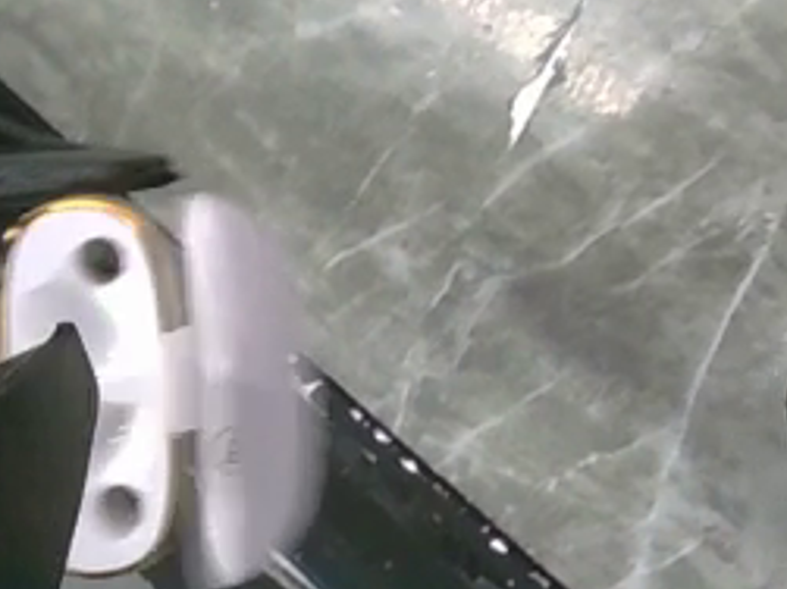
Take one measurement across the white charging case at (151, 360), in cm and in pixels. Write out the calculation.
Physical size ≈ 4.9 cm
Opposite edges: (128, 206), (180, 549)
Size in the image = √((180 − 128)² + (549 − 206)²) = 347 px
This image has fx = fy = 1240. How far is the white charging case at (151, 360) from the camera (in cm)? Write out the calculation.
Distance from the camera = focal length × physical size ÷ size in the image = 1240 × 4.9 ÷ 347 = 17.5 cm
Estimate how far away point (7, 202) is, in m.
0.179
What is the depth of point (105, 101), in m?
0.452
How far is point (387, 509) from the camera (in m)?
0.394
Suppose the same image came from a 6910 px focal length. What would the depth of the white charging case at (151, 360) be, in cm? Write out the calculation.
Distance from the camera = focal length × physical size ÷ size in the image = 6910 × 4.9 ÷ 347 = 97.6 cm
